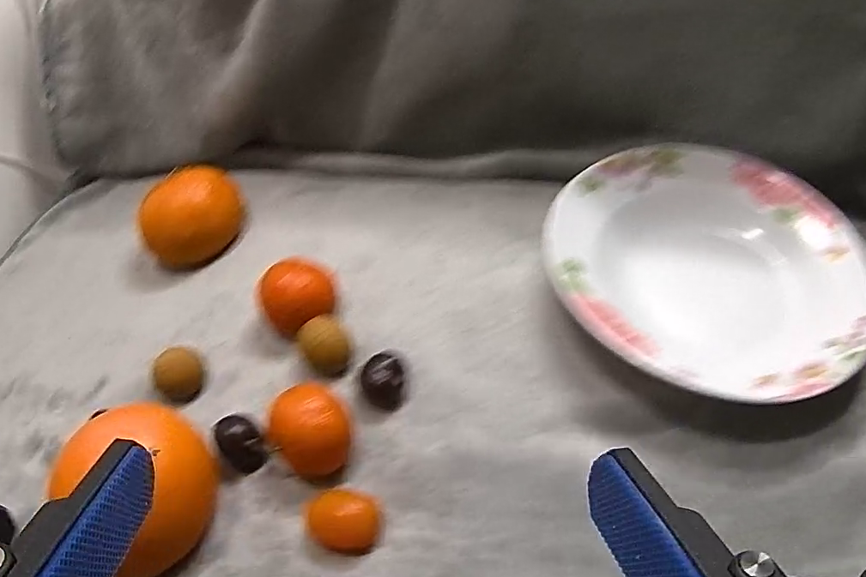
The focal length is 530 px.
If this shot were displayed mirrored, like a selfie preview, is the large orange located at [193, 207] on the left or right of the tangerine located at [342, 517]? right
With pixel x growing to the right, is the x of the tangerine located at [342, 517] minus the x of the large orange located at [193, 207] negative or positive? positive
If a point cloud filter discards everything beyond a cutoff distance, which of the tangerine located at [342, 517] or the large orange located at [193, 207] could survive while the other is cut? the tangerine
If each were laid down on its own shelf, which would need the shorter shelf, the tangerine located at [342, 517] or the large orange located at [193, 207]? the tangerine
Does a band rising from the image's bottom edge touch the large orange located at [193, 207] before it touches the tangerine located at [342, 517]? no
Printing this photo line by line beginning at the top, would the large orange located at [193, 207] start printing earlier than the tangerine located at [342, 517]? yes
